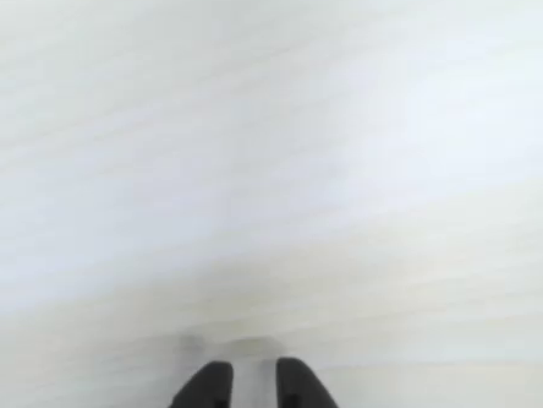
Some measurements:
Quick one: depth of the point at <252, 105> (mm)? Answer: 135mm
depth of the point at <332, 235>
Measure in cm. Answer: 13.1cm
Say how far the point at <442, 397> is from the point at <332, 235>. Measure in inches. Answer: 2.1in
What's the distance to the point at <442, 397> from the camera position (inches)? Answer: 5.0in
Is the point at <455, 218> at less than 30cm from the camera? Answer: yes
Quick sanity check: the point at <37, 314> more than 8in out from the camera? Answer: no
